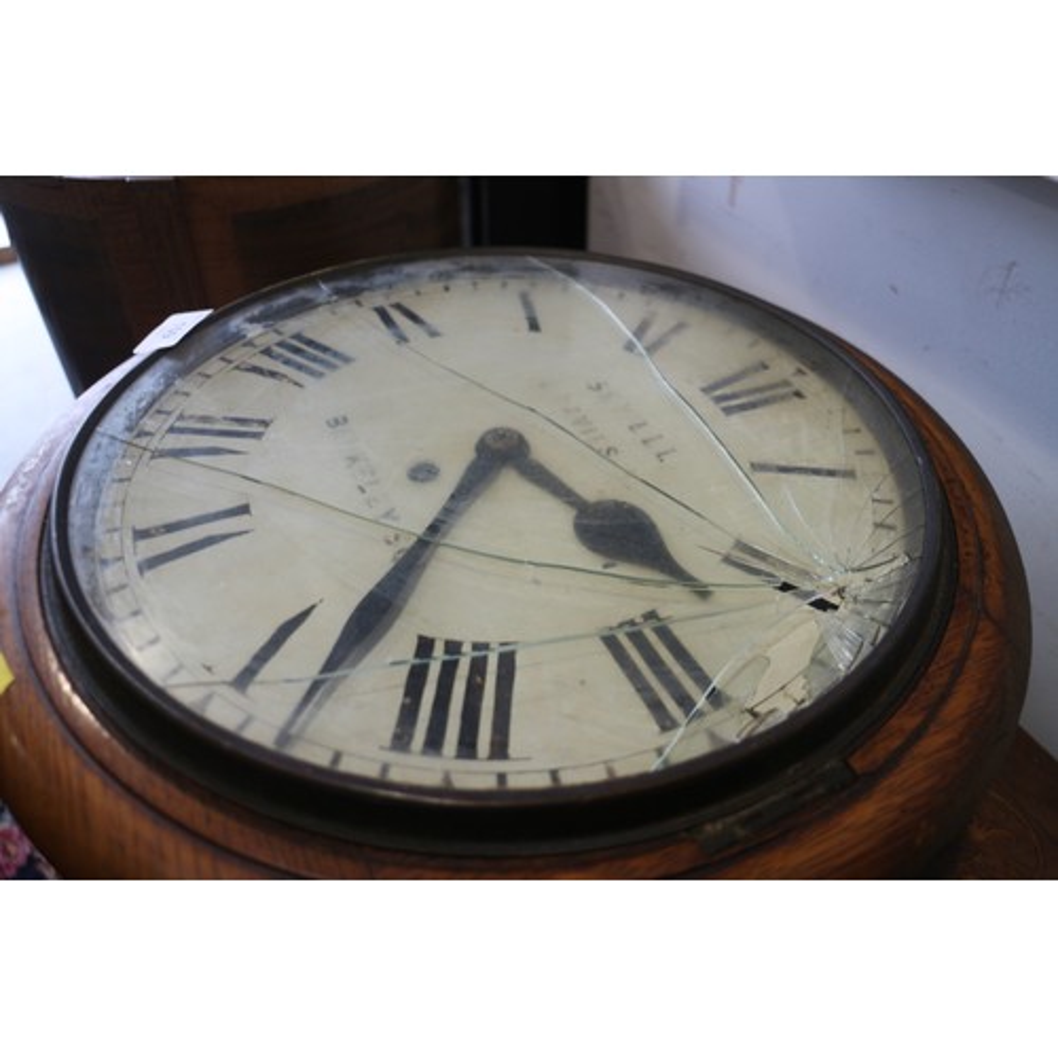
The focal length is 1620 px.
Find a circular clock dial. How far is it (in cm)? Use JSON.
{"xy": [498, 527], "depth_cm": 56.2}
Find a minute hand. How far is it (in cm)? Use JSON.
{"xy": [398, 580], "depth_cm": 53.6}
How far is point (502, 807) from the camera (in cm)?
44.8
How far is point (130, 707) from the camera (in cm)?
47.9
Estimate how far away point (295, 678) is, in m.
0.499
